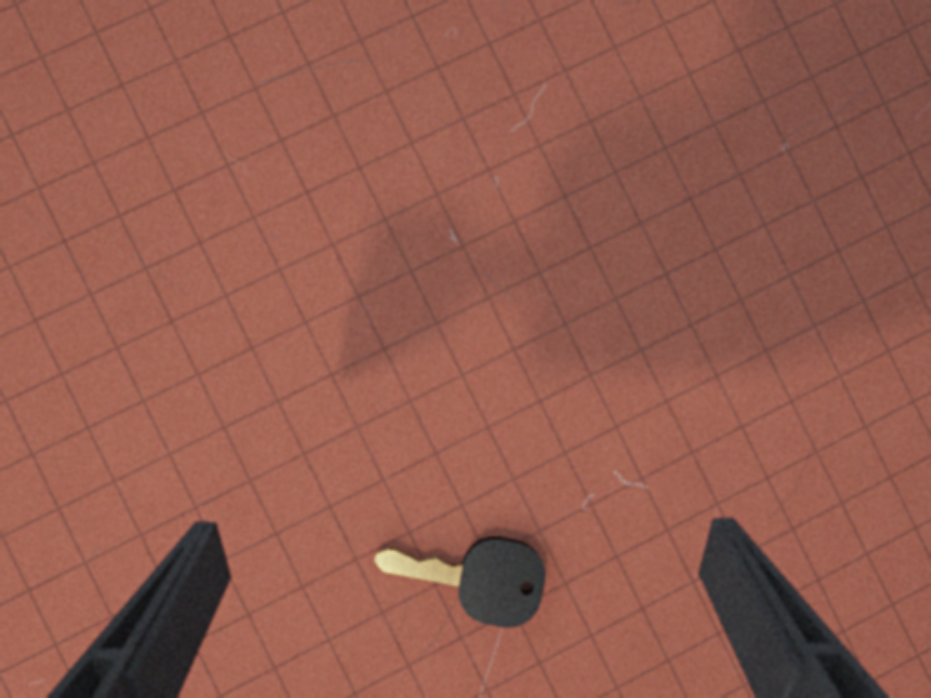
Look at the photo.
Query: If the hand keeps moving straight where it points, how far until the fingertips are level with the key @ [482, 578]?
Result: ~3.5 centimetres.
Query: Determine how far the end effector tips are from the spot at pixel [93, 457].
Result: ~12.3 centimetres.
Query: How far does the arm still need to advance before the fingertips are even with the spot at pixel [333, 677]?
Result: ~2.3 centimetres.
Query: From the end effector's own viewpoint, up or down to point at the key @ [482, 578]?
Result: Down.
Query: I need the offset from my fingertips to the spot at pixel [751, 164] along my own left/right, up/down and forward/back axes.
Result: 9.1 centimetres right / 5.7 centimetres up / 10.2 centimetres forward.
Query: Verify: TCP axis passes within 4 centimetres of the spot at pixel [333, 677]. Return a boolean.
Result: False
